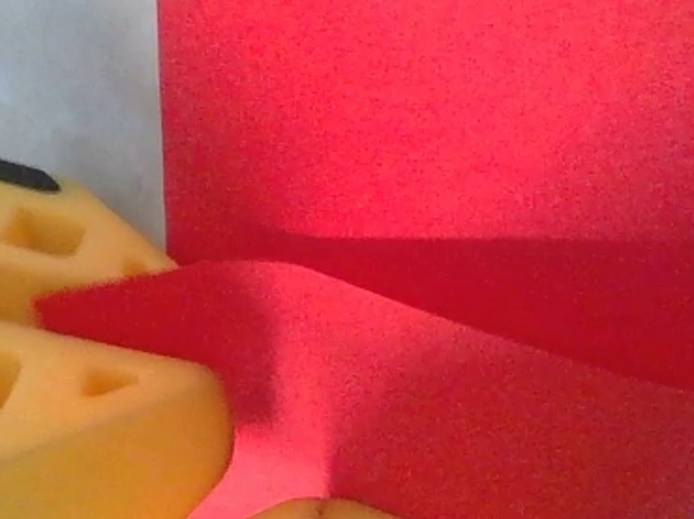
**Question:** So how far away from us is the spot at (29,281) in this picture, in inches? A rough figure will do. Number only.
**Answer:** 4

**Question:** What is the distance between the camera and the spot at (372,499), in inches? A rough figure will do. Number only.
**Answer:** 3

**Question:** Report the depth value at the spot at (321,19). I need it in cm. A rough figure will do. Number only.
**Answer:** 8

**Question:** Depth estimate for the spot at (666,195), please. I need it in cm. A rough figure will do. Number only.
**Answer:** 6

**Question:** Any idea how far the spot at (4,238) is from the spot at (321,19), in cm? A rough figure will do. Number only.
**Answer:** 5

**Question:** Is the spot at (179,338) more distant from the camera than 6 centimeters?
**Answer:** Yes

